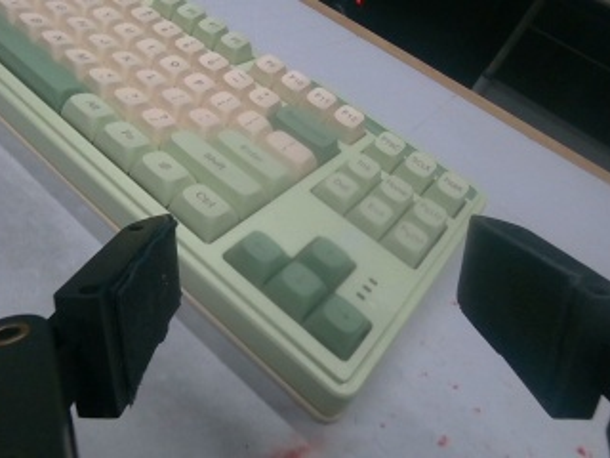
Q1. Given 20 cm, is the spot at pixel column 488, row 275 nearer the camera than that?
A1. Yes.

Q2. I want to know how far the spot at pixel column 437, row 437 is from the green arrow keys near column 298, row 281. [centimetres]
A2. 8.0 cm.

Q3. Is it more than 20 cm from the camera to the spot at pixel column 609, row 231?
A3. Yes.

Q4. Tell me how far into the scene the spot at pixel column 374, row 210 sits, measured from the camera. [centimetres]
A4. 18.6 cm.

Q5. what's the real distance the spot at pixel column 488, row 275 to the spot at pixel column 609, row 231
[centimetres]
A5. 29.2 cm.

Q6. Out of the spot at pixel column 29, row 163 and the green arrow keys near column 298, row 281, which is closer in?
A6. The green arrow keys near column 298, row 281.

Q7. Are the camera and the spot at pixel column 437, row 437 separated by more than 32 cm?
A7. No.

